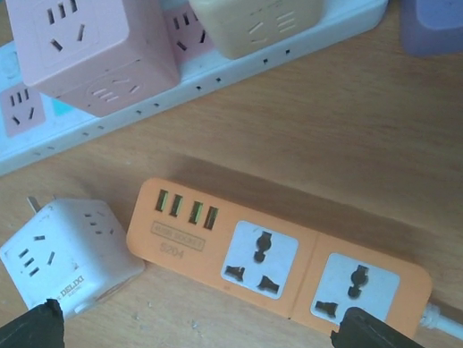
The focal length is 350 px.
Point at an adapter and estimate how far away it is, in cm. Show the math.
Location: (306, 275)
Edge pixels: (133, 218), (421, 316)
Size in pixels = sqrt((421 - 133)**2 + (316 - 218)**2) = 304 px
Real size ~ 15.5 cm
Depth = focal length * real size / size in pixels = 350 * 15.5 / 304 = 17.8 cm
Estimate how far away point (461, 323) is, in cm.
18.3
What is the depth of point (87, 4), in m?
0.153
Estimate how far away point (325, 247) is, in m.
0.176
